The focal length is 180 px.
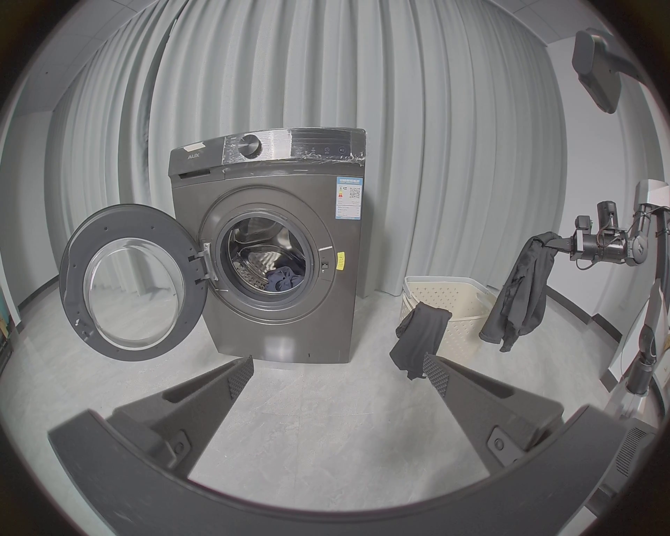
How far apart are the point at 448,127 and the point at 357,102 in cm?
54.8

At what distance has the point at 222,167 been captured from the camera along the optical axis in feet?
1.322

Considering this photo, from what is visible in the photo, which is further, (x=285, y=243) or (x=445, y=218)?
(x=445, y=218)

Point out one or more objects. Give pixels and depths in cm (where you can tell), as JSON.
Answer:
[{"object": "dark jacket", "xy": [520, 293]}, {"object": "laundry basket", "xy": [457, 300], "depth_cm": 77.5}, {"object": "black garment", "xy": [419, 338], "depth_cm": 52.5}, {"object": "open washing machine", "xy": [280, 245], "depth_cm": 81.9}]

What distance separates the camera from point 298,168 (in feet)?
1.368

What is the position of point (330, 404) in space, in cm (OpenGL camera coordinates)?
(-1.4, -49.6, -55.5)

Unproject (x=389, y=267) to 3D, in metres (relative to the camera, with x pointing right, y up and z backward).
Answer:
(0.368, -0.004, -1.191)

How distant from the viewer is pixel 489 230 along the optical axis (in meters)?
1.107

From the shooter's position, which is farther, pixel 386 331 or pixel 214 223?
pixel 386 331

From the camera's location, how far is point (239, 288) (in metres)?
0.584

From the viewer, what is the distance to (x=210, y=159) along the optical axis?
0.390m

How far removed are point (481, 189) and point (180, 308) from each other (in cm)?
169.7

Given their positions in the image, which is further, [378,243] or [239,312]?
[378,243]

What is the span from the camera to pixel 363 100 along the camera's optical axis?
778 millimetres

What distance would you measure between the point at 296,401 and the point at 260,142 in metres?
0.824

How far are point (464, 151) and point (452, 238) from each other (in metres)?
0.577

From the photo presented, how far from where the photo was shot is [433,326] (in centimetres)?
50.4

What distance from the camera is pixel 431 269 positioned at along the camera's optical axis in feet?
4.033
